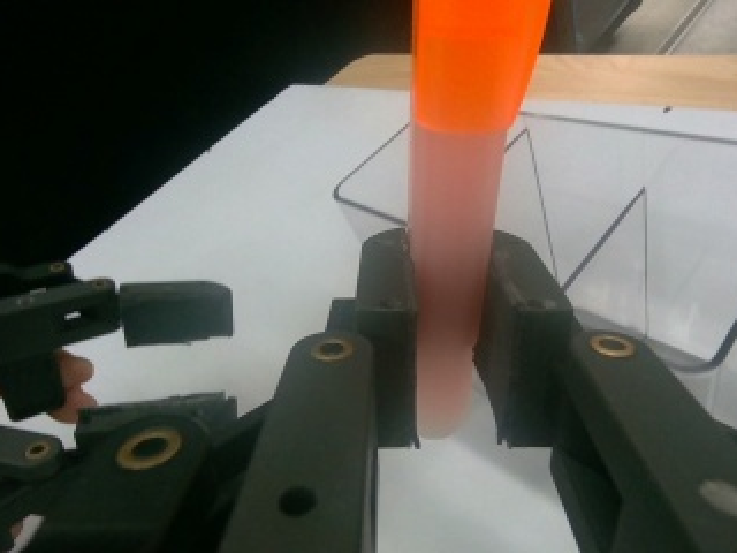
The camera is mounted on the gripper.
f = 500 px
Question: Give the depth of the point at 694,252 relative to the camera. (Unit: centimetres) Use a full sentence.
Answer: The distance between the lens and the point at 694,252 is 15.5cm.

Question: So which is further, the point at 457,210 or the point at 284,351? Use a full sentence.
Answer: Between the point at 457,210 and the point at 284,351, the more distant from the lens is the point at 284,351.

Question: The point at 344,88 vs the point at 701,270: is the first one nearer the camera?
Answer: Nope

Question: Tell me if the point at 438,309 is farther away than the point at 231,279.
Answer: Nope

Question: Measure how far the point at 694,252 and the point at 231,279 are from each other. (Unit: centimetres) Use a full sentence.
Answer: The point at 694,252 and the point at 231,279 sit about 27.9cm from each other.

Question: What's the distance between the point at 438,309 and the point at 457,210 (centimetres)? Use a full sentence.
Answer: The vector from the point at 438,309 to the point at 457,210 has a length of 2.1cm.

